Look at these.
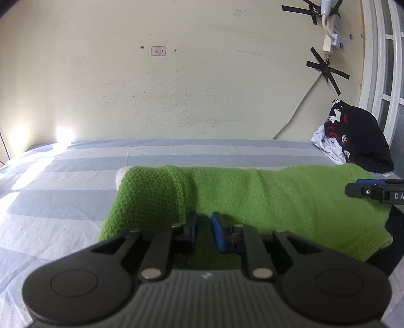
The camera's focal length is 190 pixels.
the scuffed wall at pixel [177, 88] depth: 41.9 cm
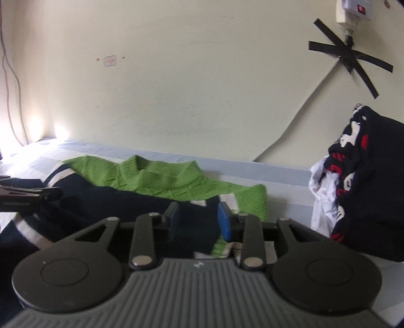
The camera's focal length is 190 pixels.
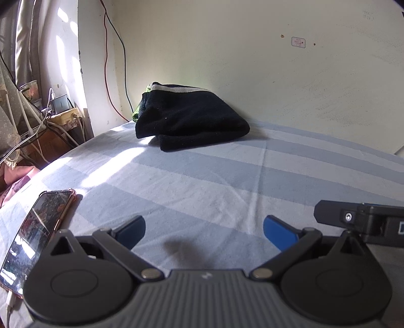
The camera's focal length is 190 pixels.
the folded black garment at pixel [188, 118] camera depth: 33.5 cm
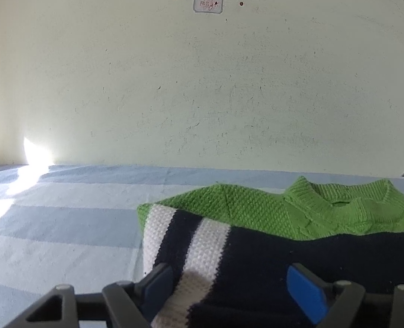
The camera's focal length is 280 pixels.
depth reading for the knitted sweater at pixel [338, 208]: 25.1 cm
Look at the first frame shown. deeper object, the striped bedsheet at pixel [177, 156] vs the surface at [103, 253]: the striped bedsheet at pixel [177, 156]
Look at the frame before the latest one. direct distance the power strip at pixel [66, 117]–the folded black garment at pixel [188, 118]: 41.2 cm
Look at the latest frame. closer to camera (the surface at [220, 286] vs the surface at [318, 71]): the surface at [220, 286]
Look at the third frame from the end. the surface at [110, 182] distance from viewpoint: 29.0 cm
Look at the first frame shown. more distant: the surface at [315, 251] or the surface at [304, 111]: the surface at [304, 111]
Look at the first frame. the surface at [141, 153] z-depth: 35.9 cm
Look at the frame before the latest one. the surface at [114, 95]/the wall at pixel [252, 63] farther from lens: the surface at [114, 95]
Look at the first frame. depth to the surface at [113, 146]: 38.8 cm
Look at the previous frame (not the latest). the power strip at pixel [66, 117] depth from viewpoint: 43.3 cm
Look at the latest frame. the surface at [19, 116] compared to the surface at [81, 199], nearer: the surface at [81, 199]
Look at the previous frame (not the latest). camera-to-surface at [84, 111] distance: 50.3 cm
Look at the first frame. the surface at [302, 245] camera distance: 7.9 cm
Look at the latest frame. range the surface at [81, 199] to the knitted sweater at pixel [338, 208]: 28.0 cm
